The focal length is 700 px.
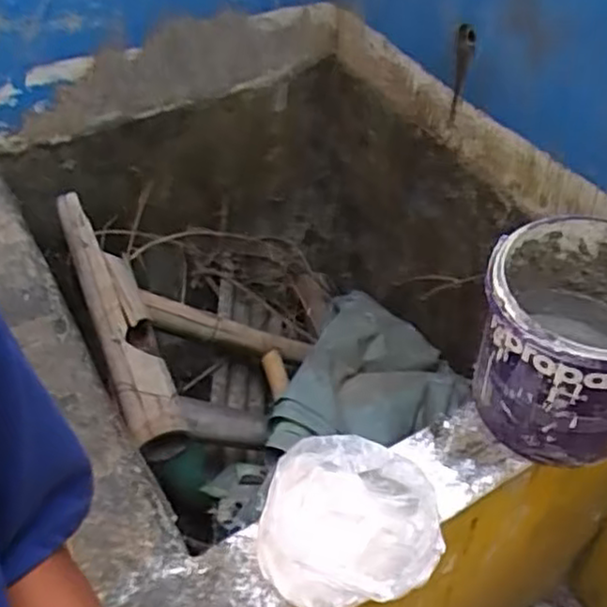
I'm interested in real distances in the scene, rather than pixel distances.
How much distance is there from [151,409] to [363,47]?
72.6 cm

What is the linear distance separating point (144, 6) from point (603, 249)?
2.552 ft

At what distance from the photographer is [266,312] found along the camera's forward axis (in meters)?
1.543

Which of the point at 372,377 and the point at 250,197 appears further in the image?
the point at 250,197

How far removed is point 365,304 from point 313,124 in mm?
377

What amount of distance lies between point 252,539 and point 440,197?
71.7cm

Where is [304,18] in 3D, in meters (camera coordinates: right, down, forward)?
(0.002, -0.487, 1.192)

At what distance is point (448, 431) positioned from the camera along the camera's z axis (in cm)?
73.6

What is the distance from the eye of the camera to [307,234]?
1.556 metres

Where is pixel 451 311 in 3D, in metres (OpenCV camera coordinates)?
(0.274, 0.014, 1.274)

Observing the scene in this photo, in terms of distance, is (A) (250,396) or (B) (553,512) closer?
(B) (553,512)

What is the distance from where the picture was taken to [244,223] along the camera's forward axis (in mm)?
1425

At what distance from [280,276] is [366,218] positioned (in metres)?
0.243

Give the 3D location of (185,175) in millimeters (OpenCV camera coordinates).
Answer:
(-216, -235, 1298)

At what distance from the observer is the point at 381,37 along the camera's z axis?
3.816ft

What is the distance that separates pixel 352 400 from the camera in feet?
3.533

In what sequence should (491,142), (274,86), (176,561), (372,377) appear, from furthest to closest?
(274,86) → (372,377) → (491,142) → (176,561)

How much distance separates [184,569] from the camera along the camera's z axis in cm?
64.8

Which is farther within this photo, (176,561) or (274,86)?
(274,86)

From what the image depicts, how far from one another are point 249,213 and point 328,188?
0.642 feet

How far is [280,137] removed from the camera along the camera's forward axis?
1358 millimetres

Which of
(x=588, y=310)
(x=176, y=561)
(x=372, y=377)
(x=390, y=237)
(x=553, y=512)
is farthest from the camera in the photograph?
(x=390, y=237)

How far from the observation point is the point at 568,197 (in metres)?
0.922
